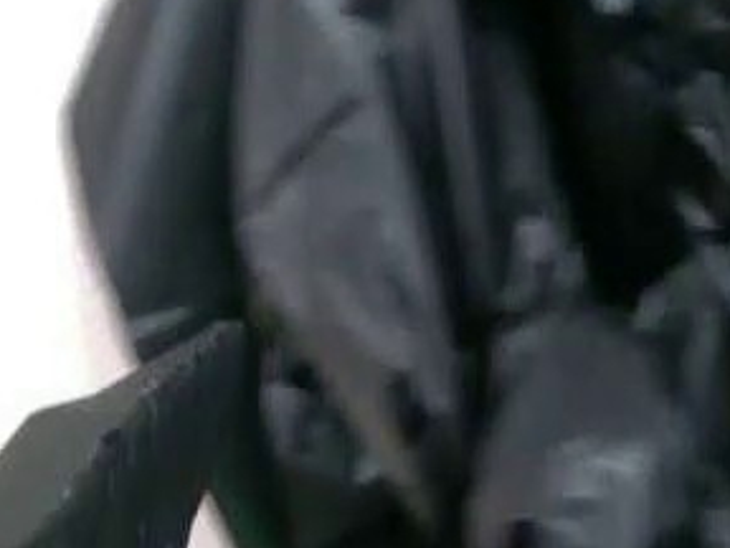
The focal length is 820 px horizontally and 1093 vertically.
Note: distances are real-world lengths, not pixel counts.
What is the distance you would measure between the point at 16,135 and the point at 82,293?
0.04 metres

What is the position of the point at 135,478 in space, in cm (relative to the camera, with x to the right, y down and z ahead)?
(-2.6, 1.8, 10.1)

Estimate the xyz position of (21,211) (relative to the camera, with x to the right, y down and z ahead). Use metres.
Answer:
(-0.098, -0.013, 0.260)

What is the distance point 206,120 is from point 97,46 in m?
0.04

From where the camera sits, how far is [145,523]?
0.10 m

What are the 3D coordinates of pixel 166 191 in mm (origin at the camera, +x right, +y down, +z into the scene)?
(-48, -15, 221)

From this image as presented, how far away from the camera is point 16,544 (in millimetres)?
82

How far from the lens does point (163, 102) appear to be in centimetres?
22.0

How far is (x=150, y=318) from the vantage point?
22.1 cm

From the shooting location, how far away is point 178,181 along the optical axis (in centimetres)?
22.1

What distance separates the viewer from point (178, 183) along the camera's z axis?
0.724 feet

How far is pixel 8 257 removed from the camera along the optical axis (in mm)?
262

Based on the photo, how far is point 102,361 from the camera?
0.896ft

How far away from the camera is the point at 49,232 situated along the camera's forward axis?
0.26 m

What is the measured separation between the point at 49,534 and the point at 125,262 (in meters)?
0.14
